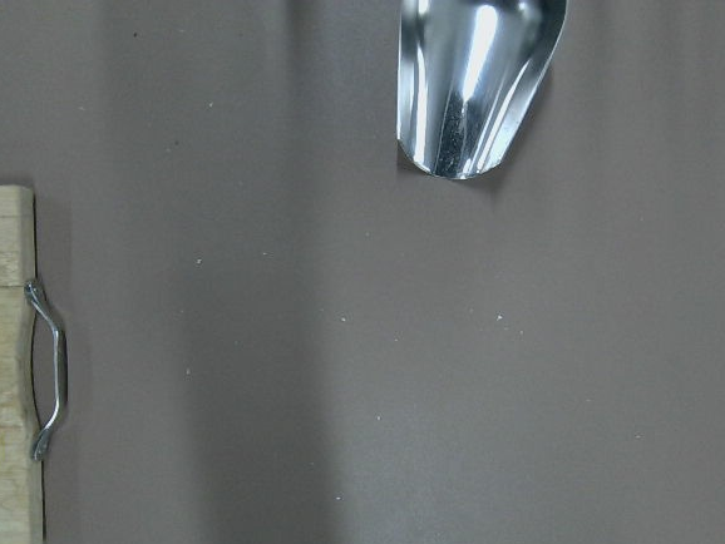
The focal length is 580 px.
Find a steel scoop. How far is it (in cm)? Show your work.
Position in the image: (476, 82)
Edge pixels: (395, 90), (538, 90)
Apparent size = 538 − 395 = 143 px
Physical size ≈ 8.8 cm
Distance = focal length × physical size / apparent size = 580 × 8.8 / 143 = 35.7 cm
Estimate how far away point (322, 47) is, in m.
0.379
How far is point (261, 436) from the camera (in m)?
0.386
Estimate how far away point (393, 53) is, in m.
0.379
